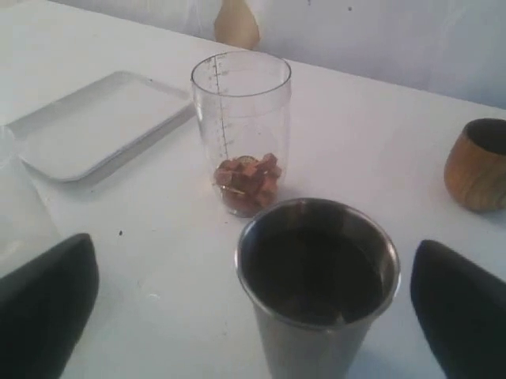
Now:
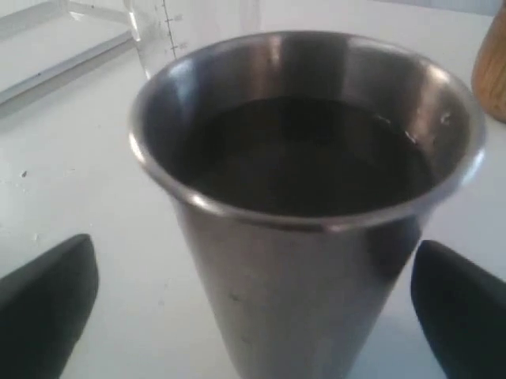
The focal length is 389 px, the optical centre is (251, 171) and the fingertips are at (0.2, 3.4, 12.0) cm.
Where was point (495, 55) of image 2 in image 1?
[458, 164]
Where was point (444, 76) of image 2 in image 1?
[392, 250]
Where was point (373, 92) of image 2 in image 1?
[359, 239]
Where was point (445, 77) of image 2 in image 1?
[392, 251]
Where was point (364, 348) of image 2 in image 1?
[350, 370]
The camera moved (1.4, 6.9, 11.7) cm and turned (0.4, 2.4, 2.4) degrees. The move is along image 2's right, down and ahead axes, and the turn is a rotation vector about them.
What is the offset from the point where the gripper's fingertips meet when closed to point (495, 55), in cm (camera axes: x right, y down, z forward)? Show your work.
Same point in image 1: (458, 164)
Lens distortion: small
Without the rotation = (458, 164) rotated by (-0.4, -2.4, -2.4) degrees = (437, 159)
Disparity in y = 159 - 55 = 104 px
Pixels from centre = 159 - 171 = -12 px
Depth = (focal length * move down - pixels from centre * move ahead) / disparity = (389 * 6.9 - (-12) * 11.7) / 104 = (2684.1 - (-140.4)) / 104 = 2824.5 / 104 = 27.2 cm
Right of the camera: about 16.9 cm
Down from the camera: about -8.0 cm
Offset = (right, down, depth) - fingertips = (16.9, -8.0, 27.2) - (0.2, 3.4, 12.0) = (16.7, -11.4, 15.2) cm
Between the fingers? no
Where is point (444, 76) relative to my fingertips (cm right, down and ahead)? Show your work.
Same point in image 1: (392, 250)
Lens distortion: small
Without the rotation = (392, 250) rotated by (-0.4, -2.4, -2.4) degrees = (377, 246)
Disparity in y = 246 - 76 = 170 px
Pixels from centre = 246 - 171 = 75 px
Depth = (focal length * move down - pixels from centre * move ahead) / disparity = (389 * 6.9 - 75 * 11.7) / 170 = (2684.1 - 877.5) / 170 = 1806.6 / 170 = 10.6 cm
Right of the camera = (x - centre x) * depth / focal length = (444 - 251) * 10.6 / 389 = 5.3 cm
Down from the camera = (y - centre y) * depth / focal length = (76 - 171) * 10.6 / 389 = -2.6 cm
Offset = (right, down, depth) - fingertips = (5.3, -2.6, 10.6) - (0.2, 3.4, 12.0) = (5.1, -6.0, -1.4) cm
Between the fingers? no
